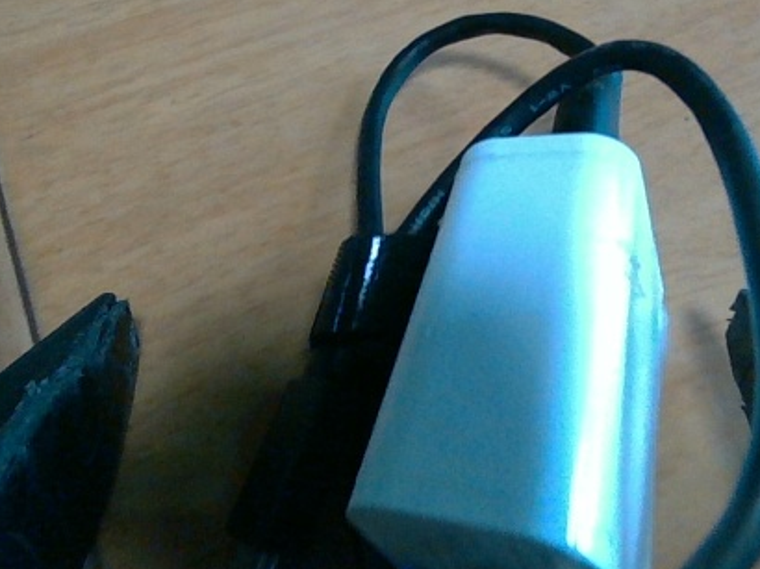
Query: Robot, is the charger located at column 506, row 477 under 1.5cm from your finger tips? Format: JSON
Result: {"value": false}
